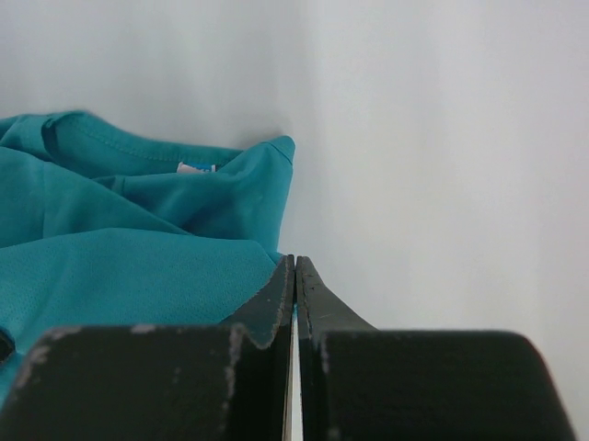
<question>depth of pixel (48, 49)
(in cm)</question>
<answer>23.0 cm.</answer>
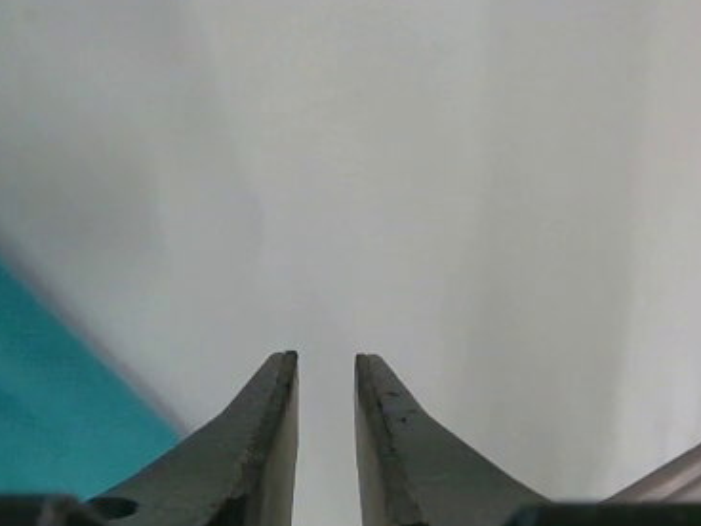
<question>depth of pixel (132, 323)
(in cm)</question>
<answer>19.8 cm.</answer>
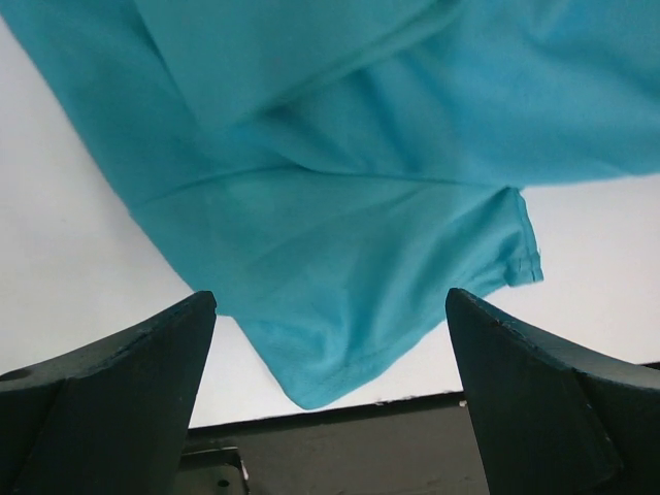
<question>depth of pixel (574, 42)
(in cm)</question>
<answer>16.8 cm.</answer>
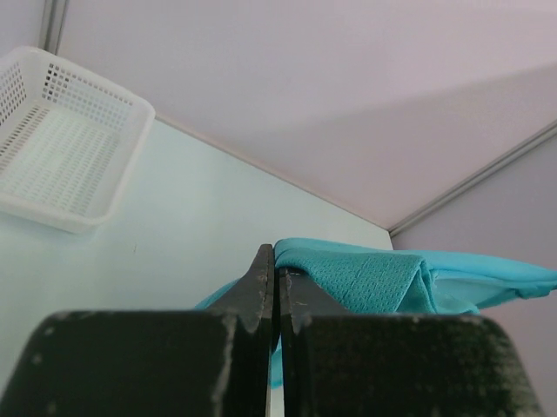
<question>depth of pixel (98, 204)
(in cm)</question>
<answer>64.6 cm.</answer>
